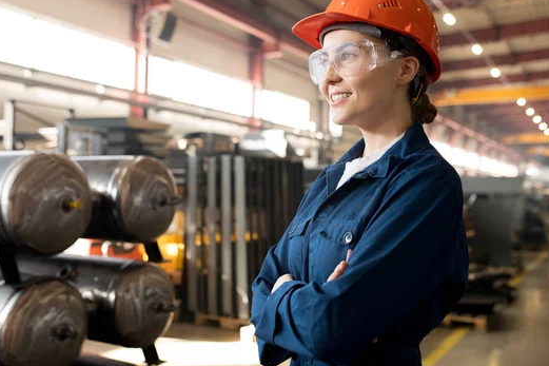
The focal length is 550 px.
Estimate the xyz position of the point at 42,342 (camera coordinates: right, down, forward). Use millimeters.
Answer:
(-1263, 867, 3011)

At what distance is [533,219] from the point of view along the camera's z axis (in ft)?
52.3

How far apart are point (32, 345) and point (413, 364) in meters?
2.27

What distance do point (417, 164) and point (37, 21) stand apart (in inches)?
300

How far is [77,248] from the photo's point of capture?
5836 millimetres

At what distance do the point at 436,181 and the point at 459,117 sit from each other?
24.4 metres

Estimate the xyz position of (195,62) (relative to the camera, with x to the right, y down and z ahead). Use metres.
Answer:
(-1.54, -2.33, 10.70)

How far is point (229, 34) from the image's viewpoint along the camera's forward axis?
11.9 m

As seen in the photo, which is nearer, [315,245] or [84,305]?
[315,245]

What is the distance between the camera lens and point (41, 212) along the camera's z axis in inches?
119

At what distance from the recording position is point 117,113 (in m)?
9.18

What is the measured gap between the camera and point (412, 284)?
4.32 feet

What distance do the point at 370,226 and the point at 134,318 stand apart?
8.37 feet

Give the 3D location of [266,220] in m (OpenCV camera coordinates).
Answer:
(-0.10, 0.46, 6.72)

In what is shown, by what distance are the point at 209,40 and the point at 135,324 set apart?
8.59 metres

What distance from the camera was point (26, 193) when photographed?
2.96 metres

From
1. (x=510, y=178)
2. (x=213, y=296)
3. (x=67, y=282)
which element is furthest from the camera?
(x=510, y=178)

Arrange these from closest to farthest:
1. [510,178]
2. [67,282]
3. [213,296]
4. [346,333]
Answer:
[346,333], [67,282], [213,296], [510,178]

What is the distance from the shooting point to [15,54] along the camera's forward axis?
7.36 metres

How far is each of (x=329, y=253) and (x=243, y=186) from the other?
16.3 feet

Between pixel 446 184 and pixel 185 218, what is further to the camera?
pixel 185 218

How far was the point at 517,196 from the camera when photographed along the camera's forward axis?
1101cm

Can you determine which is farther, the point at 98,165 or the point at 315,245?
the point at 98,165
